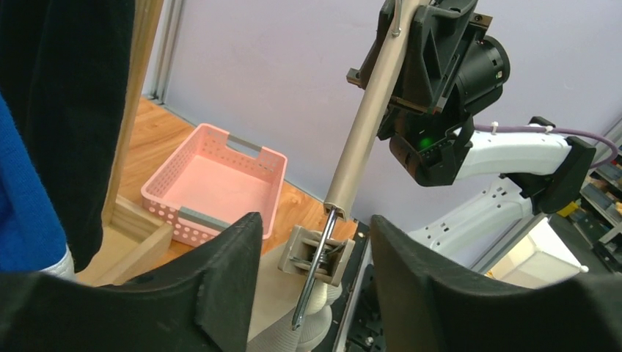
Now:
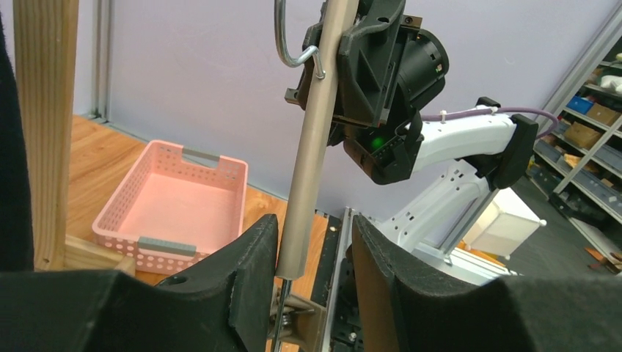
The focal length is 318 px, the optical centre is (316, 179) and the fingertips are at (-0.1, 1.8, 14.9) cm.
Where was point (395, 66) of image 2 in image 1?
[459, 59]
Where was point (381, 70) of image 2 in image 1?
[444, 59]
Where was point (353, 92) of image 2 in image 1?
[418, 69]
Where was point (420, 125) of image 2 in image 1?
[471, 131]
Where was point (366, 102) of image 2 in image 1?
[428, 82]
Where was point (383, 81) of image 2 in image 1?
[445, 70]
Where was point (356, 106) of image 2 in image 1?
[416, 86]
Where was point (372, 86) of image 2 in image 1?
[434, 72]
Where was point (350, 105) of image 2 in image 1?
[410, 86]
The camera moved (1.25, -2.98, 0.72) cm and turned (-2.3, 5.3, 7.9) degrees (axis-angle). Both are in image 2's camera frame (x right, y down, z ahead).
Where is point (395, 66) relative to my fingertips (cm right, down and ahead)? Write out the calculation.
Same point in image 1: (459, 59)
Lens distortion: small
Without the rotation = (459, 59) rotated by (2.3, -5.3, -7.9) degrees = (409, 32)
Shift in y = 32 - 66 = -34 px
Pixels from centre = 32 - 179 = -147 px
Depth = (focal length × move down - pixels from centre × move ahead) / shift = (318 × (-2.98) - (-147) × 0.72) / (-34) = (-947.64 - (-105.84)) / (-34) = -841.8 / (-34) = 24.8 cm
Right of the camera = (x - centre x) × depth / focal length = (395 - 316) × 24.8 / 318 = 6.2 cm
Down from the camera = (y - centre y) × depth / focal length = (66 - 179) × 24.8 / 318 = -8.8 cm
Offset = (right, down, depth) - fingertips = (6.2, -8.8, 24.8) - (-0.1, 1.8, 14.9) = (6.3, -10.6, 9.9) cm
If I closed now, would that point be between the fingertips? no
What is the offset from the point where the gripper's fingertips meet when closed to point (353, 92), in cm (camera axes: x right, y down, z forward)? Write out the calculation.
Same point in image 1: (418, 69)
Lens distortion: small
Without the rotation = (418, 69) rotated by (2.3, -5.3, -7.9) degrees = (371, 46)
Shift in y = 46 - 92 = -46 px
Pixels from centre = 46 - 179 = -133 px
Depth = (focal length × move down - pixels from centre × move ahead) / shift = (318 × (-2.98) - (-133) × 0.72) / (-46) = (-947.64 - (-95.76)) / (-46) = -851.88 / (-46) = 18.5 cm
Right of the camera = (x - centre x) × depth / focal length = (353 - 316) × 18.5 / 318 = 2.2 cm
Down from the camera = (y - centre y) × depth / focal length = (92 - 179) × 18.5 / 318 = -5.1 cm
Offset = (right, down, depth) - fingertips = (2.2, -5.1, 18.5) - (-0.1, 1.8, 14.9) = (2.3, -6.9, 3.6) cm
If I closed now, would that point be between the fingertips? no
